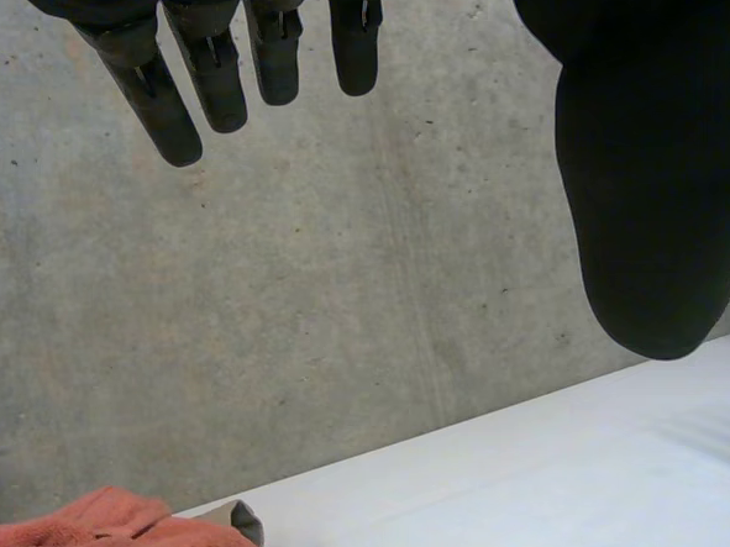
**Please report the distance between the lens and pixel (x=57, y=22). Give it in mm. No need to be exact. Leave out the unit.**
582

**Distance of pixel (x=274, y=306) from the lens (mm)? No need to be exact. Leave out the unit.**
641

**I need to know which is nearer the camera, pixel (x=446, y=158) or pixel (x=557, y=442).**
pixel (x=557, y=442)

**distance pixel (x=274, y=306) and pixel (x=10, y=147)
Give it in mm. No need to be exact. Leave out the unit.**
366

**Is distance camera to pixel (x=10, y=147) smaller than 1400 mm?**
Yes.

**Find the distance between pixel (x=209, y=304) and the camera. Give it in mm. No need to be exact. Leave out the unit.**
624

**I want to know how far pixel (x=353, y=463) is from the camera. Give it in mm. No need to be exact. Leave out the unit.**
643

